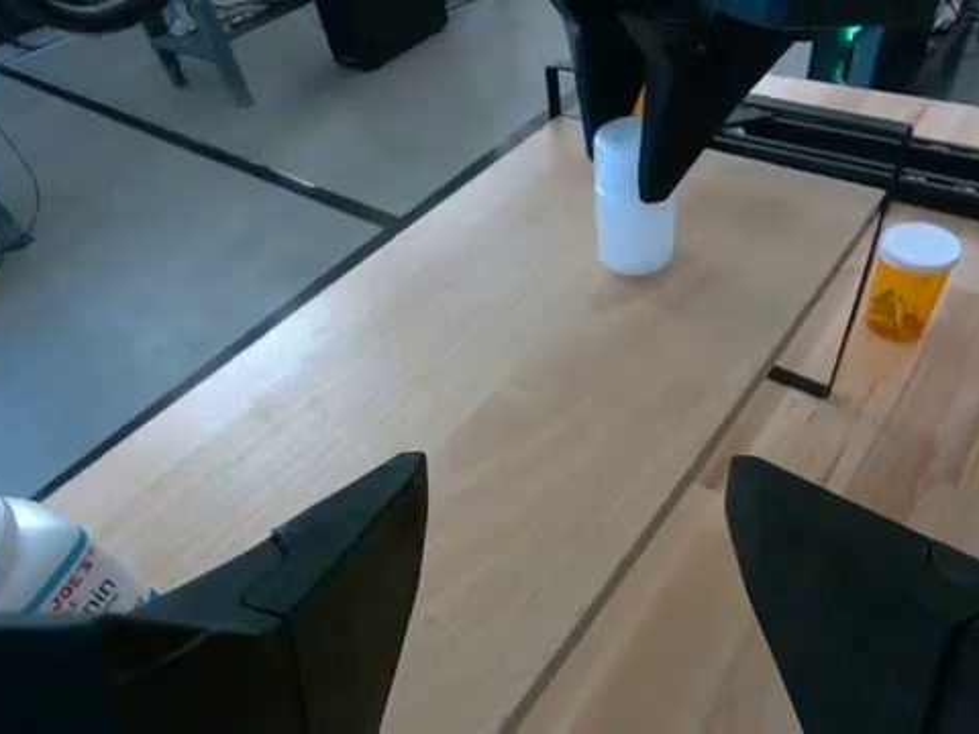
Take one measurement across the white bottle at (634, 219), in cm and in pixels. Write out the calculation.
Real span ≈ 6.9 cm
Edge pixels: (631, 117), (637, 275)
Span in pixels = sqrt((637 - 631)^2 + (275 - 117)^2) = 158 px
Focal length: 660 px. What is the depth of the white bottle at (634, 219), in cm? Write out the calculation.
Distance = focal length * real span / span in pixels = 660 * 6.9 / 158 = 28.8 cm
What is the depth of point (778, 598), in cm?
9.0
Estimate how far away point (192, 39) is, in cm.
290.3
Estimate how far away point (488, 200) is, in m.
0.358
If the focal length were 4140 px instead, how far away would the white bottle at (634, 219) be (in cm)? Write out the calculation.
Distance = focal length * real span / span in pixels = 4140 * 6.9 / 158 = 180.8 cm
